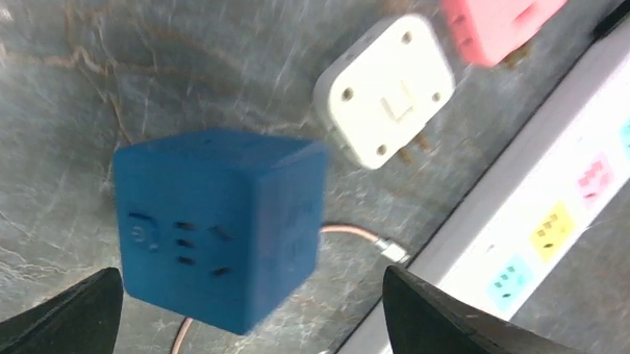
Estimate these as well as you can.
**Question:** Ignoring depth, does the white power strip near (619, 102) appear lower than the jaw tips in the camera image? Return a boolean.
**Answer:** False.

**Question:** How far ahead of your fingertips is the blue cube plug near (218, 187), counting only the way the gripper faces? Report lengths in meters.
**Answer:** ~0.013 meters.

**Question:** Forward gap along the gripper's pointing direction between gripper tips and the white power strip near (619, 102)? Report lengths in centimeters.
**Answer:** ~14.0 centimeters.

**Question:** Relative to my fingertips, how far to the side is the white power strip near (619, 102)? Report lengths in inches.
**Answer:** Right: 8.5 inches.

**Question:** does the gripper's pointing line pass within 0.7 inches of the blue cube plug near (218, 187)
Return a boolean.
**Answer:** False

